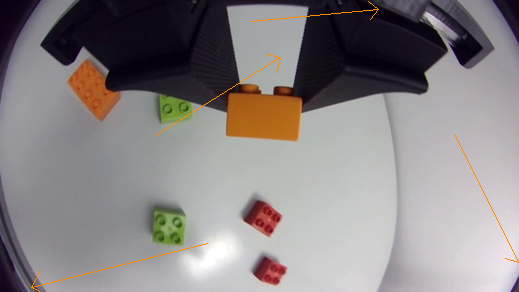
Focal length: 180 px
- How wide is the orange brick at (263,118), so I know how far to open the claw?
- Around 1.9 centimeters, I'd say.
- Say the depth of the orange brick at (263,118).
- That's 7.6 centimeters.
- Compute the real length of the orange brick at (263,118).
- It's about 3.2 centimeters long.
